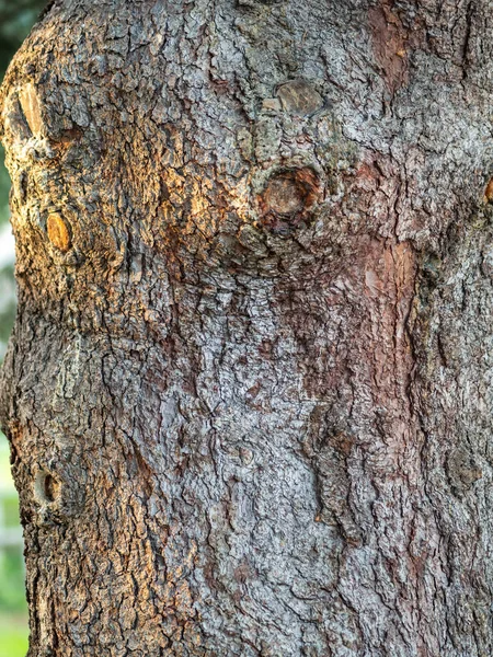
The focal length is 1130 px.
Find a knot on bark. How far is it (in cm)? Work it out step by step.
Position in the image: (288, 199)
Endpoints: (267, 228), (311, 169)
Apparent size = sqrt((311 - 267)^2 + (228 - 169)^2) = 74 px
True size: about 7.5 cm
Distance from the camera = focal length * true size / apparent size = 1130 * 7.5 / 74 = 114.5 cm
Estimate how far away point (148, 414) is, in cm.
123.7
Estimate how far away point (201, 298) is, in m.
1.221
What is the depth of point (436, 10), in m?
1.218
